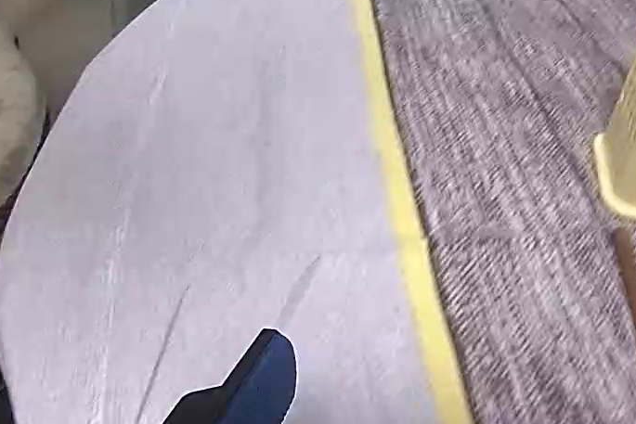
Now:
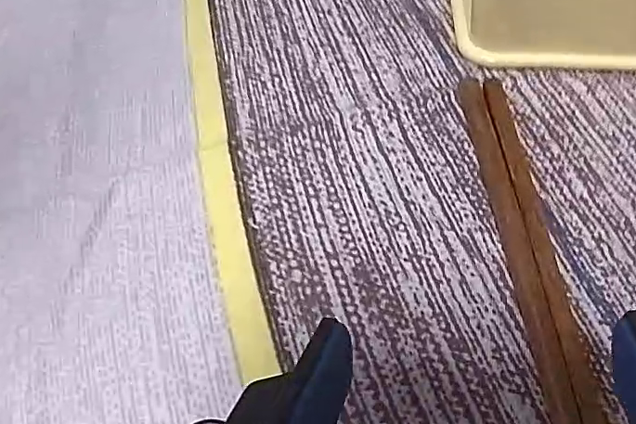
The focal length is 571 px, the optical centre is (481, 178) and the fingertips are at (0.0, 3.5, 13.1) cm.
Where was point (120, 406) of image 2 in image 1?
out of view
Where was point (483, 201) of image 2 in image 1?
[620, 325]
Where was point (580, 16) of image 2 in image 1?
out of view
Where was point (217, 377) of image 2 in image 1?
out of view
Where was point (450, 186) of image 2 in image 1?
[597, 311]
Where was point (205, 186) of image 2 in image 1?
[406, 274]
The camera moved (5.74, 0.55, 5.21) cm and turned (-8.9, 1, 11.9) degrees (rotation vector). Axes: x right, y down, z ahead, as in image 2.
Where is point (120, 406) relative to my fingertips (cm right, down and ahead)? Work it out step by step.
Match in image 1: out of view, so can't triangulate
Estimated depth ≈ 11.3 cm
Right of the camera ≈ -9.0 cm
Down from the camera ≈ 5.7 cm
Offset = (right, down, depth) - fingertips = (-9.0, 5.7, 11.3) - (0.0, 3.5, 13.1) = (-9.0, 2.2, -1.8) cm
Between the fingers? no
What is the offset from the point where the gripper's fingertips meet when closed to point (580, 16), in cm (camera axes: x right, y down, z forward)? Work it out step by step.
Match in image 1: out of view, so can't triangulate
Estimated depth ≈ 20.0 cm
Right of the camera ≈ 3.6 cm
Down from the camera ≈ -5.9 cm
Offset = (right, down, depth) - fingertips = (3.6, -5.9, 20.0) - (0.0, 3.5, 13.1) = (3.6, -9.4, 6.9) cm
Between the fingers? no
